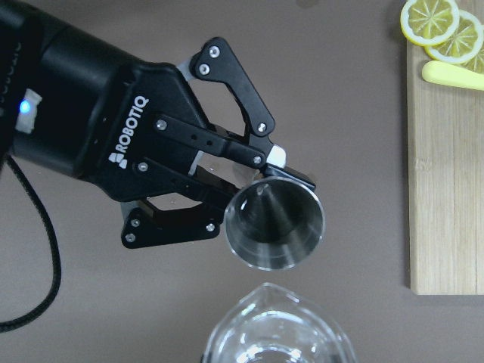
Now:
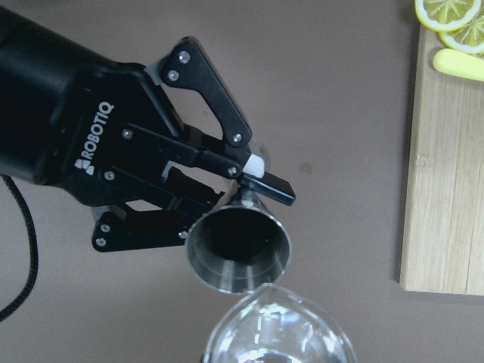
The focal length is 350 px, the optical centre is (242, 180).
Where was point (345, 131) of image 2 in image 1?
[346, 142]
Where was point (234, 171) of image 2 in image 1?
[259, 160]
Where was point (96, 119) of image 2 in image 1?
[131, 113]
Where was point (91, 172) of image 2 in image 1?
[124, 166]
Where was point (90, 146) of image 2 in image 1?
[124, 139]
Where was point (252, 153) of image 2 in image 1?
[275, 144]
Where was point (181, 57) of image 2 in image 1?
[211, 52]
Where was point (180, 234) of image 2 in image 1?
[208, 227]
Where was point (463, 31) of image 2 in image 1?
[447, 44]
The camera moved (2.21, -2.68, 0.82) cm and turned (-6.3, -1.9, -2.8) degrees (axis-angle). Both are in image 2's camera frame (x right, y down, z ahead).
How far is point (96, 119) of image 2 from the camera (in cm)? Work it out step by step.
Same point in image 1: (131, 113)
Lens distortion: small
Corrected for the turn = (131, 113) rotated by (6.3, 1.9, 2.8) degrees = (145, 68)
Parallax in y = 68 - 119 = -51 px
Pixels from centre = 68 - 180 = -112 px
Depth = (focal length * move down - pixels from centre * move ahead) / parallax = (350 * (-2.68) - (-112) * 0.82) / (-51) = (-938 - (-91.84)) / (-51) = -846.16 / (-51) = 16.6 cm
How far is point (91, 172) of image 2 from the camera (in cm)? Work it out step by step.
Same point in image 1: (124, 166)
Lens distortion: small
Corrected for the turn = (124, 166) rotated by (6.3, 1.9, 2.8) degrees = (137, 122)
Parallax in y = 122 - 172 = -50 px
Pixels from centre = 122 - 180 = -58 px
Depth = (focal length * move down - pixels from centre * move ahead) / parallax = (350 * (-2.68) - (-58) * 0.82) / (-50) = (-938 - (-47.56)) / (-50) = -890.44 / (-50) = 17.8 cm
